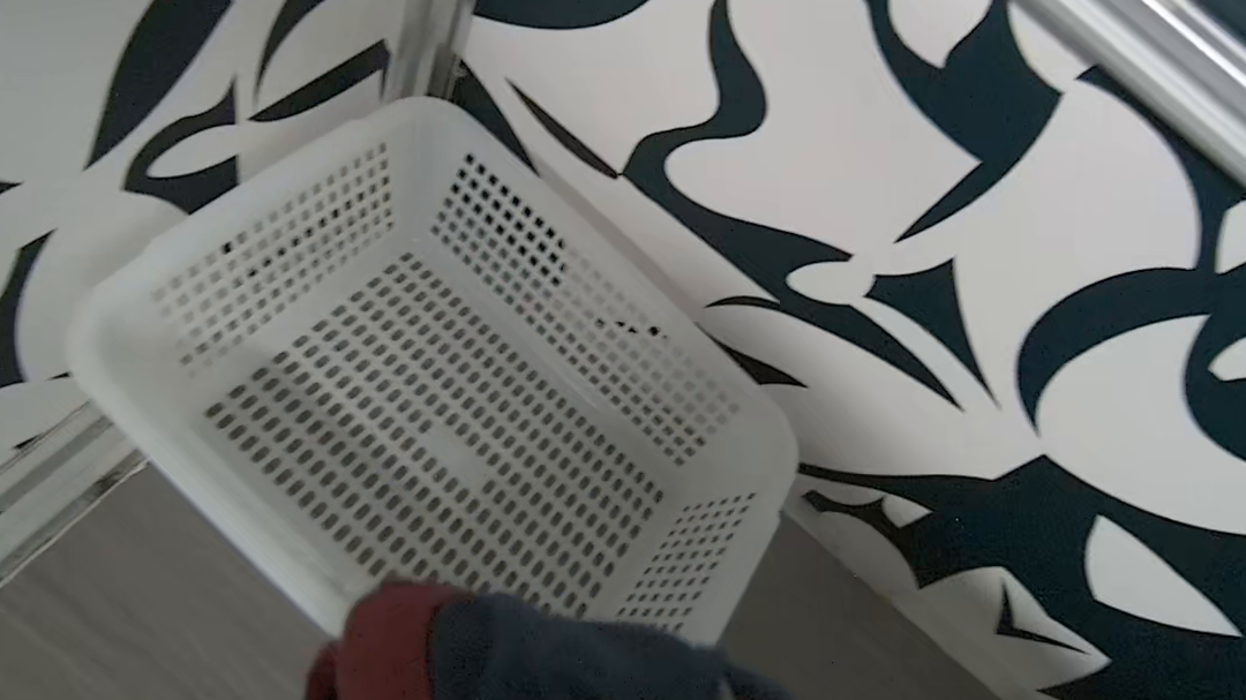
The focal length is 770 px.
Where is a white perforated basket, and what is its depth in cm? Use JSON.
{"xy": [437, 367], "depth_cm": 54.6}
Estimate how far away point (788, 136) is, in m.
0.461
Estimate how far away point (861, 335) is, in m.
0.522
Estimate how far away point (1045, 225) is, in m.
0.417
